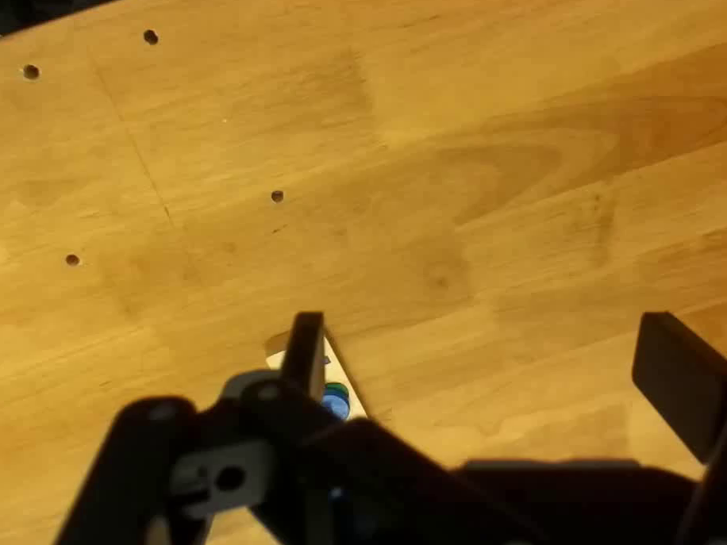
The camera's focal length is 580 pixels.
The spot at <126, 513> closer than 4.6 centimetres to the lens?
Nope.
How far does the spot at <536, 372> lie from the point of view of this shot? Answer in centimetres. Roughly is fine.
53 centimetres.
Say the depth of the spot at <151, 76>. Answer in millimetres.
390 millimetres.
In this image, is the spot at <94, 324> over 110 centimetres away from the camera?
Nope.
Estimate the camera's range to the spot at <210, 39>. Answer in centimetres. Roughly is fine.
38 centimetres.
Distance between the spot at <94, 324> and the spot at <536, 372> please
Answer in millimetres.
377 millimetres.
